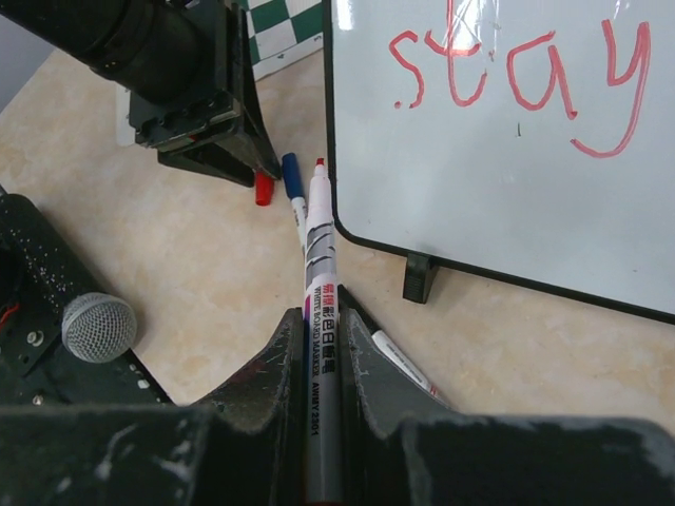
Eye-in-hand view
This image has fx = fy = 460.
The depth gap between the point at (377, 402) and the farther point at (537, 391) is 17.5 cm.
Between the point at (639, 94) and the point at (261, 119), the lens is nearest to the point at (639, 94).
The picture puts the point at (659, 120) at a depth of 18.9 cm.
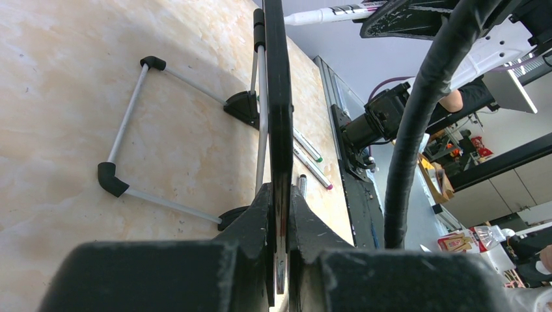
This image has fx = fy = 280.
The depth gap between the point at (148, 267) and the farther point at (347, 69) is 79.5 cm.
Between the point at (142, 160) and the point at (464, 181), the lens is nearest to the point at (142, 160).
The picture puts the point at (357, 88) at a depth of 88.5 cm.
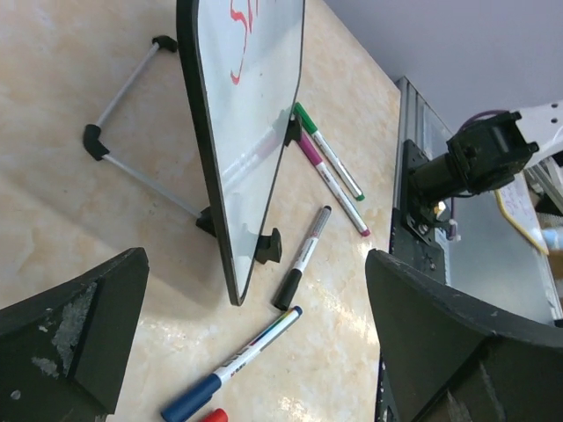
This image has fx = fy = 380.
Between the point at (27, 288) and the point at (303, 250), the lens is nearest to the point at (27, 288).
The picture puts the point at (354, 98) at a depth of 59.3 cm.
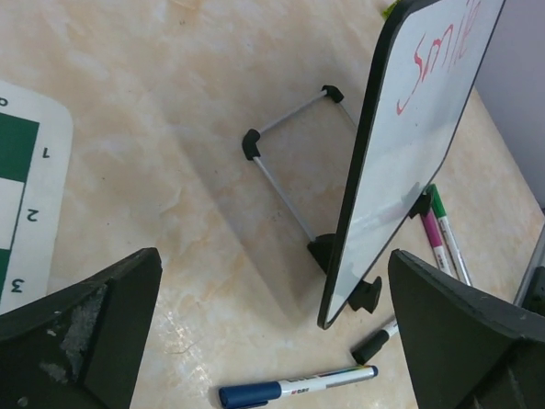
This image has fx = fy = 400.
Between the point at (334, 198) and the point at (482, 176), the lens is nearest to the point at (334, 198).
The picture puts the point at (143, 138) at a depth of 26.3 cm.
